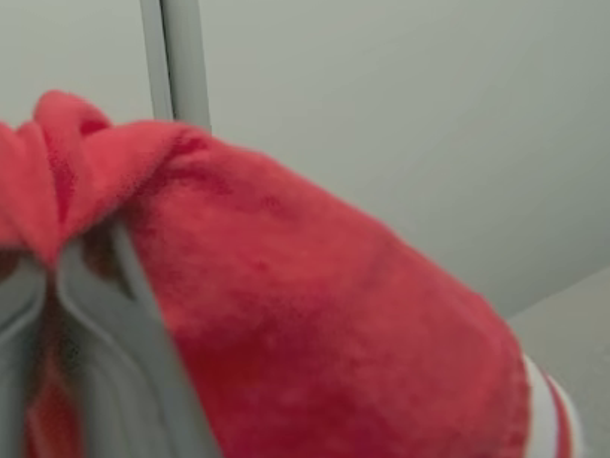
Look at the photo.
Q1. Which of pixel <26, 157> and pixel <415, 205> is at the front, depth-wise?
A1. Pixel <26, 157>.

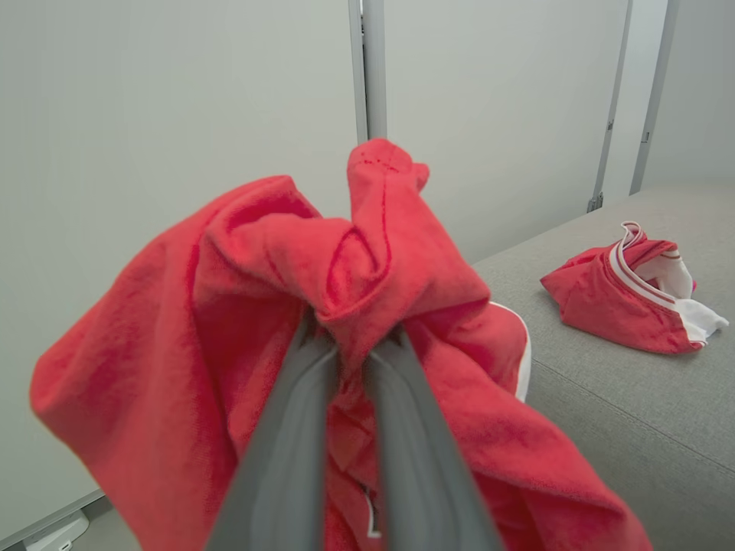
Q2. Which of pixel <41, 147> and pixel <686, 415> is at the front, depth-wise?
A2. Pixel <686, 415>.

